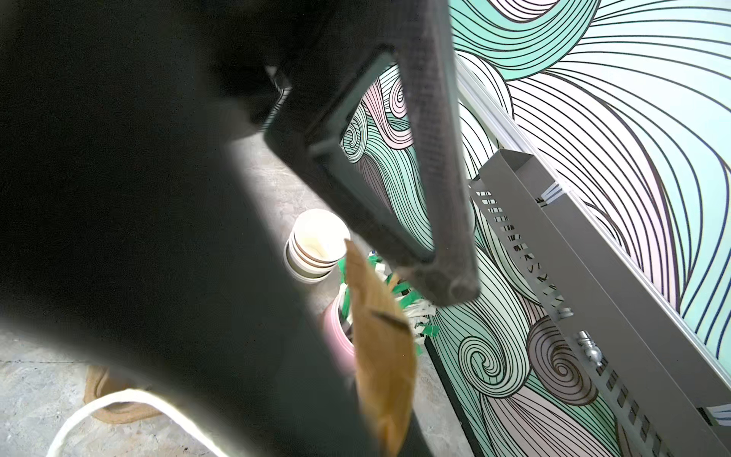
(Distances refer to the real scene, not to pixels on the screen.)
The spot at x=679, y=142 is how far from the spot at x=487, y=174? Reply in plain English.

About 0.219 m, straight-line.

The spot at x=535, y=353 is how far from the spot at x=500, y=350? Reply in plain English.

About 0.063 m, straight-line.

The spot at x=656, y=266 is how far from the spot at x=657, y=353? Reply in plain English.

About 0.100 m, straight-line.

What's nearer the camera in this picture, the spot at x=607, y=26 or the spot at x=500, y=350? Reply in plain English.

The spot at x=607, y=26 is nearer the lens.

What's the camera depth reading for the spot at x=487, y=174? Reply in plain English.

Estimated at 0.332 m.

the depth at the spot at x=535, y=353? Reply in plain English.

Somewhere near 0.452 m.

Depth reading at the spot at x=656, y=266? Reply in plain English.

That's 0.326 m.

